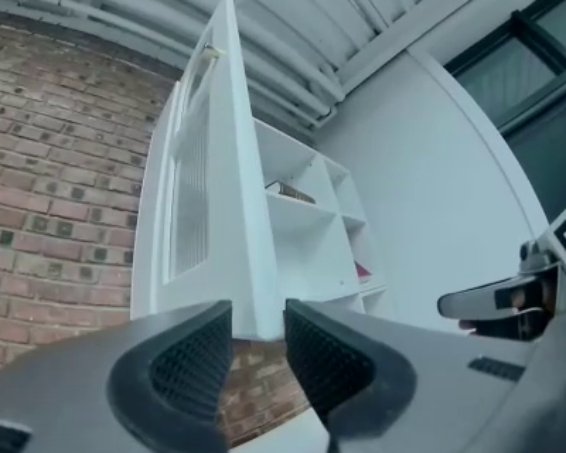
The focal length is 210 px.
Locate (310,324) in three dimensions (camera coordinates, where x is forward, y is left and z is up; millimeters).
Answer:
(93, -13, -44)

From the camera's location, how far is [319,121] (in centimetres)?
158.3

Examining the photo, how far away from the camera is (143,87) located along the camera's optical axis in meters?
0.757

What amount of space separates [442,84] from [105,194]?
1.876 meters

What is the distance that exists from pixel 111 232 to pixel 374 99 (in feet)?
5.922

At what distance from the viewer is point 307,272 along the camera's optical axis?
0.948 metres

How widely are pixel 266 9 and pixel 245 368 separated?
1940 mm

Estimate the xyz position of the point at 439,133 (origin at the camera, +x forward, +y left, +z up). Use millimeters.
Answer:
(1081, -957, 525)

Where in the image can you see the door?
[211, 193]

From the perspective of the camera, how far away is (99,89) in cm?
59.1

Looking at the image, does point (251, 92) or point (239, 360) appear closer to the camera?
point (239, 360)

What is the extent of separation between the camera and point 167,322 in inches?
3.11

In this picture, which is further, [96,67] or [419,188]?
[419,188]

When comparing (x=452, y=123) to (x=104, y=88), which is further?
(x=452, y=123)

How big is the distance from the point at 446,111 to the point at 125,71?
181.0 cm

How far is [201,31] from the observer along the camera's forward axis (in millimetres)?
771

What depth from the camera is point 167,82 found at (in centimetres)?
87.2

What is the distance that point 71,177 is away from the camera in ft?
1.536
